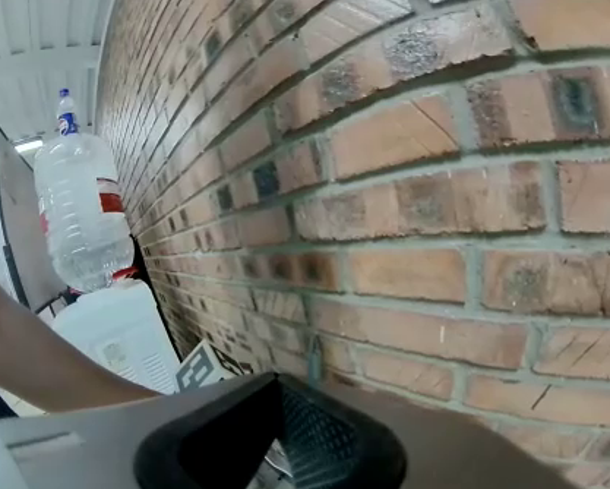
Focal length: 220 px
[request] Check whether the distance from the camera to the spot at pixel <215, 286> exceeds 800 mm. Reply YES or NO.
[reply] NO
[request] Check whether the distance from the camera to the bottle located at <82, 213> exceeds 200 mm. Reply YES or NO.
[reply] YES
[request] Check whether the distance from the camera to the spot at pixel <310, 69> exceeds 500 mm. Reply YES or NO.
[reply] NO
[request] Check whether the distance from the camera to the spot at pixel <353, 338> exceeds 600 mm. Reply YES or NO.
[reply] NO
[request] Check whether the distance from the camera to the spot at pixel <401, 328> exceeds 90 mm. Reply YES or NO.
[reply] YES
